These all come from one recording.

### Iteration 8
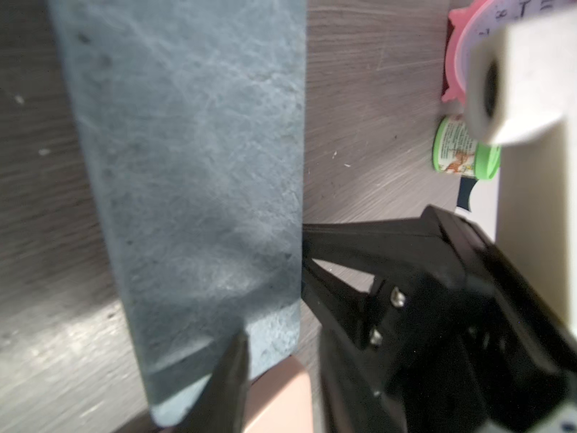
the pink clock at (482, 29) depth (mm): 222
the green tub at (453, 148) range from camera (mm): 268

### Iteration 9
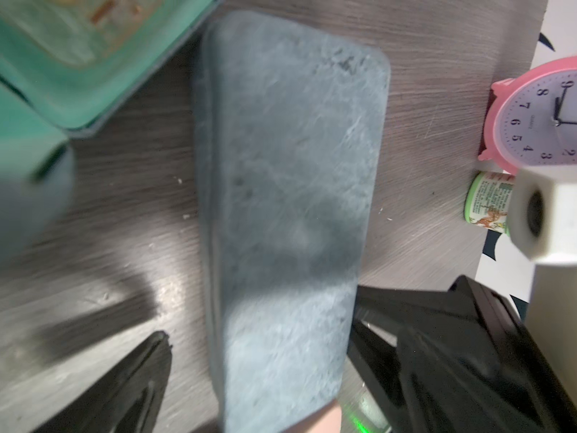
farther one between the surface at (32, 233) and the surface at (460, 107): surface at (460, 107)
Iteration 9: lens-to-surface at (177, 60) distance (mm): 83
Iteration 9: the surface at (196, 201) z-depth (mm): 101
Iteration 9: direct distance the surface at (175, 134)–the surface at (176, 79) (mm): 18
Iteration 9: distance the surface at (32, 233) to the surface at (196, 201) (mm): 51
